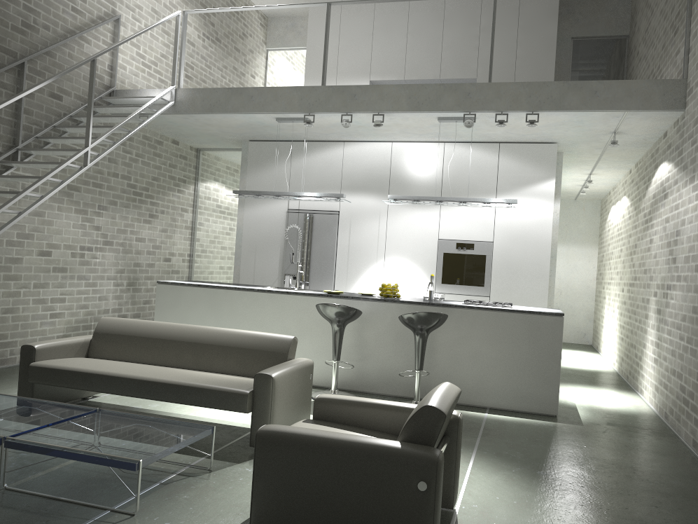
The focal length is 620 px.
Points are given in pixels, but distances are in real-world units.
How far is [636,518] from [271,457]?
2.13m

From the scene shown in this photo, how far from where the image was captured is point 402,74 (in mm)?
10458

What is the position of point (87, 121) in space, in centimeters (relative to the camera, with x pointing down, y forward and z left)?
(-139, 613, 259)

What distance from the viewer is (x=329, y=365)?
6209 mm

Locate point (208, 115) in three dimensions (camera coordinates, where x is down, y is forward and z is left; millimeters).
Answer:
(-1775, 7548, 1712)

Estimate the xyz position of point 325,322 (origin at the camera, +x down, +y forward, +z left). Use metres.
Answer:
(0.63, 6.50, 0.25)

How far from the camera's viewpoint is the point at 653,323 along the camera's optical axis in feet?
22.4

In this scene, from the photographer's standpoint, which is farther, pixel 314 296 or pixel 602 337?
pixel 602 337

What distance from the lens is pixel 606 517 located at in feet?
11.2

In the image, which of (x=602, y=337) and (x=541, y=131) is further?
(x=602, y=337)

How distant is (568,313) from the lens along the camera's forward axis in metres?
13.0

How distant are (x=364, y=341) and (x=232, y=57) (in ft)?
21.6

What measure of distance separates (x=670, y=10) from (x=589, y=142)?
5.39 ft

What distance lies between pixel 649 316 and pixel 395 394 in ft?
10.3

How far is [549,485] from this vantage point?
3.90 metres

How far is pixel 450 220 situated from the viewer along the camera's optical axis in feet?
26.4

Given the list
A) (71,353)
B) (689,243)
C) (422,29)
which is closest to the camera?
(71,353)

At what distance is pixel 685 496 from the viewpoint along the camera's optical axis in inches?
152

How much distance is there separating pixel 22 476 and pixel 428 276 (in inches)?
219

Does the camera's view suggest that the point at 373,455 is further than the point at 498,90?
No

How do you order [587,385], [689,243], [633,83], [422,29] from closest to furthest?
[689,243] → [633,83] → [587,385] → [422,29]

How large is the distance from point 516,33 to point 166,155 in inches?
229

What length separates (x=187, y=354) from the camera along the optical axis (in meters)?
4.99
